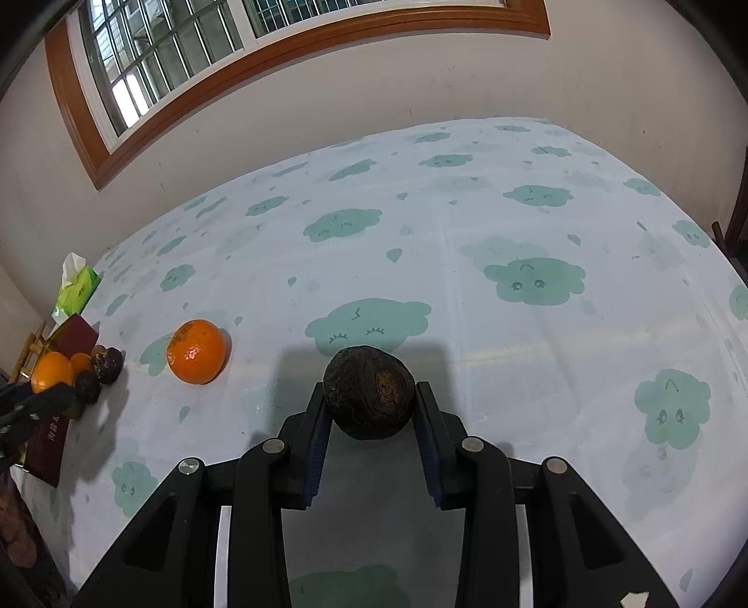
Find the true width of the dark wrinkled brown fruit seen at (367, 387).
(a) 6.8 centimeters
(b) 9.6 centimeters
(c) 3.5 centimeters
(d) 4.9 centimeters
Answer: (c)
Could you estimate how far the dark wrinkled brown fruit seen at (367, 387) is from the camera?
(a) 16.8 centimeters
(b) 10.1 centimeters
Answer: (b)
